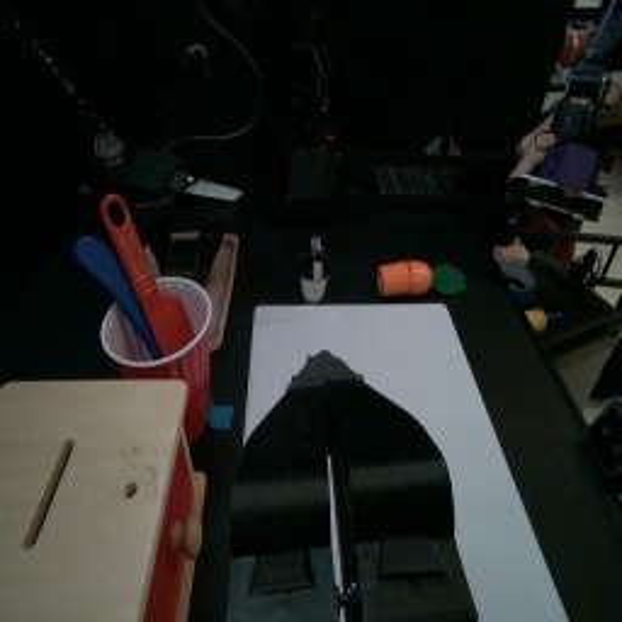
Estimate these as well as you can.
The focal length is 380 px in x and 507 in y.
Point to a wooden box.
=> <86, 499>
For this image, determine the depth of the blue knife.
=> 334 millimeters
